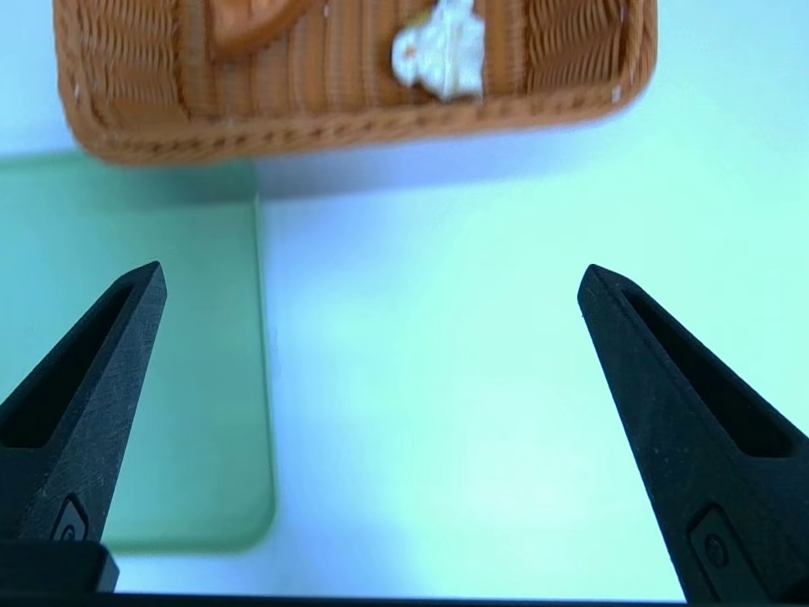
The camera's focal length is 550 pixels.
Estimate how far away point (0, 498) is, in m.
0.065
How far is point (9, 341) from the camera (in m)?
0.372
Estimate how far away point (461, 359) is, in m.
0.350
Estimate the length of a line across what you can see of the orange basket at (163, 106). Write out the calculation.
Real size ≈ 29.0 cm
Opposite edges: (58, 82), (647, 82)
Size in the image = 647 - 58 = 589 px
